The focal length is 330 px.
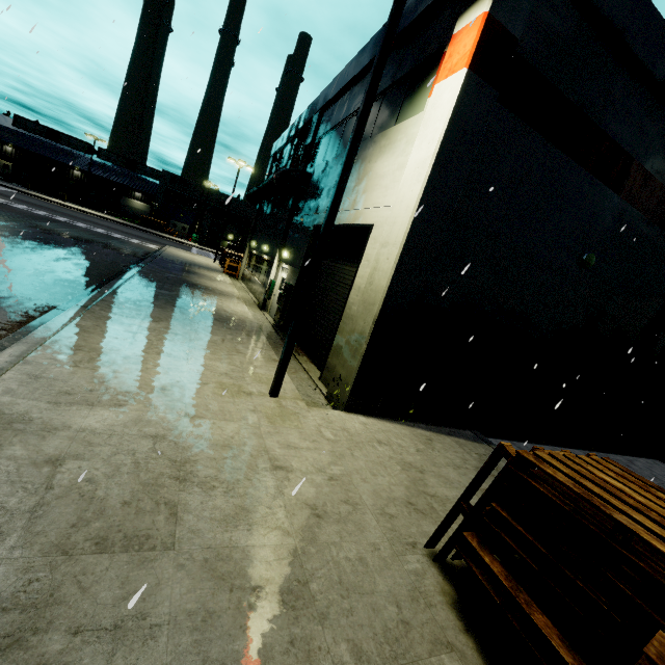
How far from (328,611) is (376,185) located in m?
9.09

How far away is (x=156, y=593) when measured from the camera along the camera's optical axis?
2.75 m

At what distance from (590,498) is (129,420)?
5.53 metres

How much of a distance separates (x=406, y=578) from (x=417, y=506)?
1.45 metres

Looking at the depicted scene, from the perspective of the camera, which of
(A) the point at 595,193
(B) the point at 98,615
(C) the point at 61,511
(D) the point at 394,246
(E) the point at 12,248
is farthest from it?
(E) the point at 12,248

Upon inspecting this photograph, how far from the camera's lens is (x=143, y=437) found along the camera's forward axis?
14.9 feet

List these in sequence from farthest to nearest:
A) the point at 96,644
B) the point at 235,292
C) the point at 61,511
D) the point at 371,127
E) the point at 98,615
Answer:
the point at 235,292 → the point at 371,127 → the point at 61,511 → the point at 98,615 → the point at 96,644

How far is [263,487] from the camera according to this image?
438cm

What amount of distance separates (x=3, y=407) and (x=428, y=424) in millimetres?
8248

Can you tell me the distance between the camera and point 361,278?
8.74 metres

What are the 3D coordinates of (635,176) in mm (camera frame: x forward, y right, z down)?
(9289, 8462, -4369)

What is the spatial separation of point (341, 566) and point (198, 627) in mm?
1523

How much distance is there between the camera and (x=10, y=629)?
2.25m

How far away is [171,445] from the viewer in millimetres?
4598

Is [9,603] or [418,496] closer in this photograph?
[9,603]

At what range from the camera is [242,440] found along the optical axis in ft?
17.3

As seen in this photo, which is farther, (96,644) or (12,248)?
(12,248)

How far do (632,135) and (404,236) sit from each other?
737 cm

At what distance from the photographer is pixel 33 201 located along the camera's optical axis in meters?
36.3

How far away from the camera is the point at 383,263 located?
749 cm

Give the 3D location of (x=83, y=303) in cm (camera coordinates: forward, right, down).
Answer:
(888, -664, -76)

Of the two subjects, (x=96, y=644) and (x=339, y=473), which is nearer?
(x=96, y=644)

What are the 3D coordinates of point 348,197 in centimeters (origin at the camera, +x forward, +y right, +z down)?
(1076, 52, -435)
